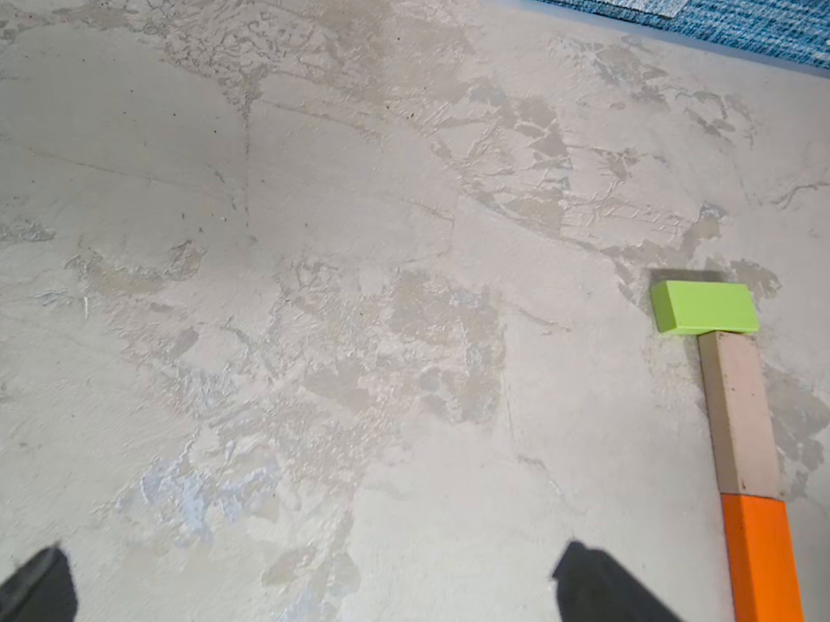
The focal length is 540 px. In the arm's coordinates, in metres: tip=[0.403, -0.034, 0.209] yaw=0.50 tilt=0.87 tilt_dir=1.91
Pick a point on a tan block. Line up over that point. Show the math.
Tan block: pixel (748, 474)
Spot straight below the gripper: (269, 534)
Offset right in the picture ≈ 0.274 m
Offset up in the picture ≈ 0.027 m
Picture right, in the arm's axes = (cos(yaw), sin(yaw)) = (cos(0.50), sin(0.50)) = (0.878, 0.479)
Picture up, in the arm's axes = (-sin(yaw), cos(yaw)) = (-0.479, 0.878)
Move = offset right × picture right + offset up × picture up = 0.274 × (0.878, 0.479) + 0.027 × (-0.479, 0.878) = (0.228, 0.155) m
Goal = tip + move = (0.403, -0.034) + (0.228, 0.155) = (0.631, 0.121) m
Length of the move = √(0.228² + 0.155²) = 0.276 m
Lined up before moving (within 0.02 m)? 0.276 ≥ 0.02, so no
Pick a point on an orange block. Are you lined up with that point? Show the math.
Orange block: pixel (764, 577)
Spot straight below the gripper: (269, 534)
Offset right in the picture ≈ 0.267 m
Offset up in the picture ≈ -0.022 m
Picture right, in the arm's axes = (cos(yaw), sin(yaw)) = (cos(0.50), sin(0.50)) = (0.878, 0.479)
Picture up, in the arm's axes = (-sin(yaw), cos(yaw)) = (-0.479, 0.878)
Move = offset right × picture right + offset up × picture up = 0.267 × (0.878, 0.479) + (-0.022) × (-0.479, 0.878) = (0.245, 0.109) m
Goal = tip + move = (0.403, -0.034) + (0.245, 0.109) = (0.648, 0.075) m
Length of the move = √(0.245² + 0.109²) = 0.268 m
Lined up (within 0.02 m)? 0.268 ≥ 0.02, so no
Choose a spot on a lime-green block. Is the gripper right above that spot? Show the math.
Lime-green block: pixel (695, 305)
Spot straight below the gripper: (269, 534)
Offset right in the picture ≈ 0.260 m
Offset up in the picture ≈ 0.121 m
Picture right, in the arm's axes = (cos(yaw), sin(yaw)) = (cos(0.50), sin(0.50)) = (0.878, 0.479)
Picture up, in the arm's axes = (-sin(yaw), cos(yaw)) = (-0.479, 0.878)
Move = offset right × picture right + offset up × picture up = 0.260 × (0.878, 0.479) + 0.121 × (-0.479, 0.878) = (0.170, 0.231) m
Goal = tip + move = (0.403, -0.034) + (0.170, 0.231) = (0.573, 0.197) m
Length of the move = √(0.170² + 0.231²) = 0.287 m
Lined up (within 0.02 m)? 0.287 ≥ 0.02, so no
